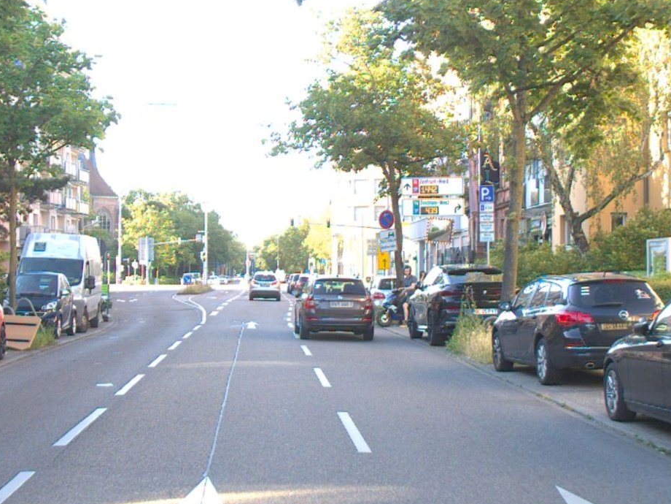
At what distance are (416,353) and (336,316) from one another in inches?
145

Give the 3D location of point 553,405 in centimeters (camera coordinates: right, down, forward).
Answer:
(262, 176, 1436)

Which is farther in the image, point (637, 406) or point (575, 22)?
point (575, 22)

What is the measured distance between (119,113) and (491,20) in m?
10.00

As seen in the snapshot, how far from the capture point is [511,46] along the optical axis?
20.8m

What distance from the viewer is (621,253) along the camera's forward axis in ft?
115

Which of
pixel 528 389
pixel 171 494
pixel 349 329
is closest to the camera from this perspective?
pixel 171 494

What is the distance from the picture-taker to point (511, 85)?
2226 centimetres

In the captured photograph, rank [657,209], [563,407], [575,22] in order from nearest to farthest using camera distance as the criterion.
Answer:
[563,407], [575,22], [657,209]

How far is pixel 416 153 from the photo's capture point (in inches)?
1434

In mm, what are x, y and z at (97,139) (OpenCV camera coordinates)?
(-5050, -2266, 24769)

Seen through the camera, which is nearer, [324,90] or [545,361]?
[545,361]

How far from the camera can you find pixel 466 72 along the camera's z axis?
25.9 meters

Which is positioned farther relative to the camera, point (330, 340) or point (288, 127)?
point (288, 127)

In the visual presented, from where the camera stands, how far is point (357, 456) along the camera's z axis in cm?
1003

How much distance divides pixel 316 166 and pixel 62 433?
1181 inches

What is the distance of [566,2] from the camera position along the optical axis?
904 inches

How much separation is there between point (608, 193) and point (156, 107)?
64.8 feet

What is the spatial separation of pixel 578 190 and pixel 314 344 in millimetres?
18981

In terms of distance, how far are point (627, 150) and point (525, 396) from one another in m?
21.4

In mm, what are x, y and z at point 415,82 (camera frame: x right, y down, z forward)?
(2420, -4916, 36310)

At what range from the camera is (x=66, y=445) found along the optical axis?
10575 millimetres

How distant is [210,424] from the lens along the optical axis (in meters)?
11.9
